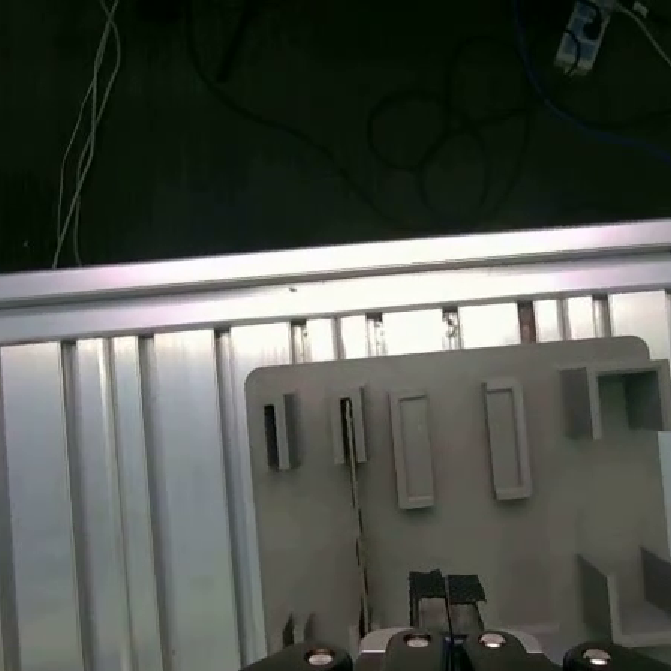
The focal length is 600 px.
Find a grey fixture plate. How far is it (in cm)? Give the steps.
Position in the image: (498, 480)
Edges: (258, 522), (660, 489)
Apparent size = sqrt((660 - 258)^2 + (522 - 489)^2) = 403 px
Real size ≈ 20.4 cm
Distance = focal length * real size / apparent size = 600 * 20.4 / 403 = 30.4 cm
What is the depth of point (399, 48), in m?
1.160
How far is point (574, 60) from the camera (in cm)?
114.7
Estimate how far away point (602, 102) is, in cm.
116.3
